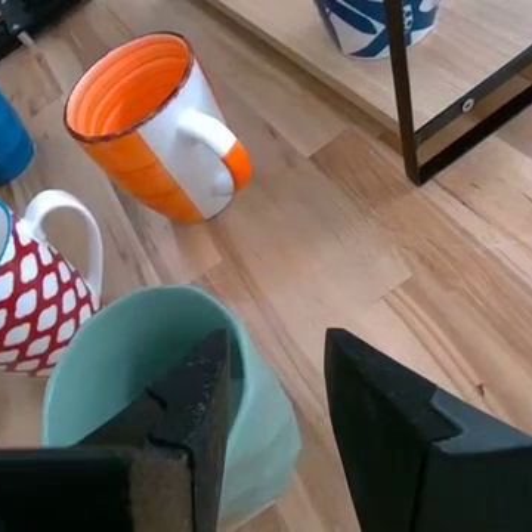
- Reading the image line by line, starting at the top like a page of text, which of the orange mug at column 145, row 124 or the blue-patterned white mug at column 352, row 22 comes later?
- The orange mug
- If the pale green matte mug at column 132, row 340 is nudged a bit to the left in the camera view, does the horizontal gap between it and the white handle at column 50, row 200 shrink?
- Yes
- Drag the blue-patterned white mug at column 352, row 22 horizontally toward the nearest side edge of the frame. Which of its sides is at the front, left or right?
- Right
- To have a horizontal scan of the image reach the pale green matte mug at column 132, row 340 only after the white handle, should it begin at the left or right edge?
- Left
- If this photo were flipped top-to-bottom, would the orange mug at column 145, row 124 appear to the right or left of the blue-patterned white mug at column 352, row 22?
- Left
